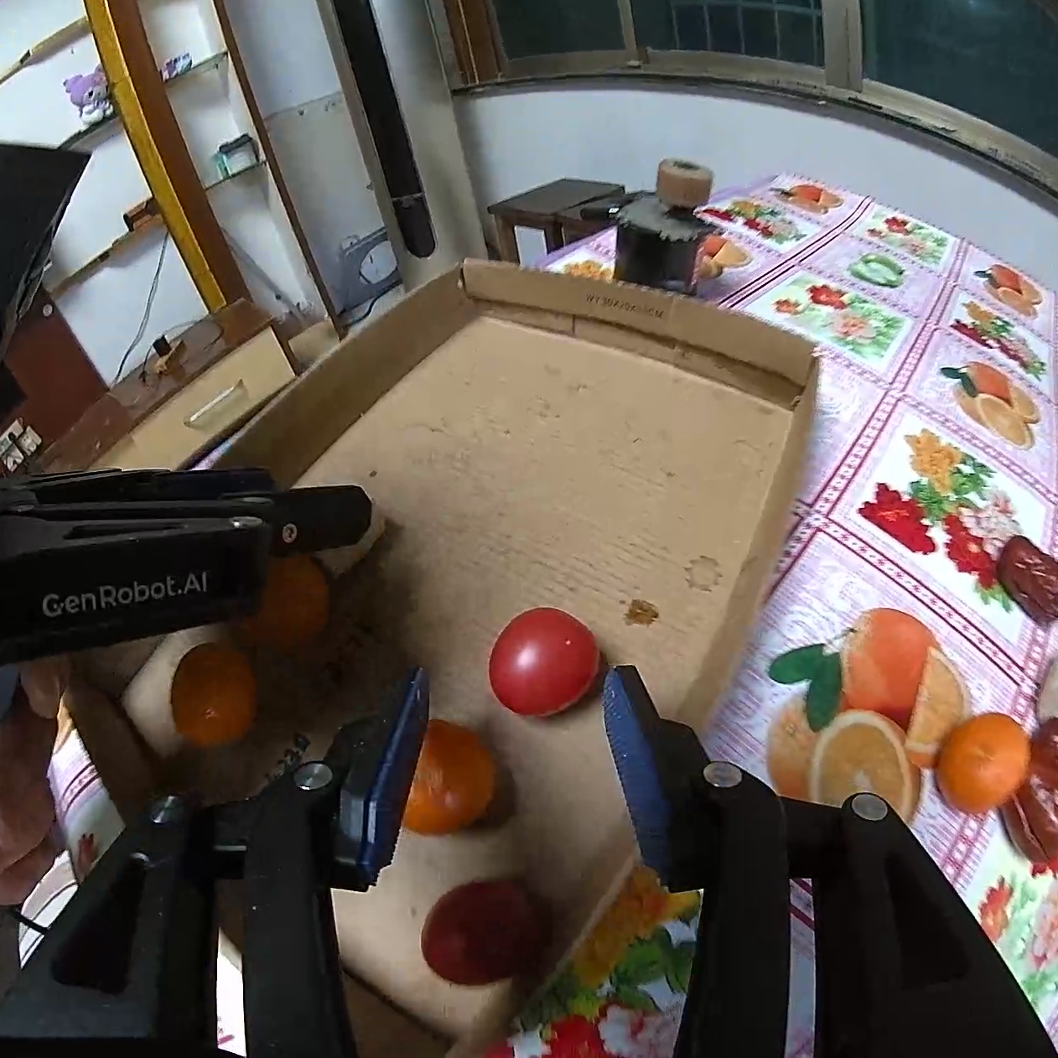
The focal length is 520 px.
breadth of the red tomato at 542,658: 2.9 cm
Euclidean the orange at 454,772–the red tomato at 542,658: 3.9 cm
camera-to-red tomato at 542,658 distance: 13.8 cm
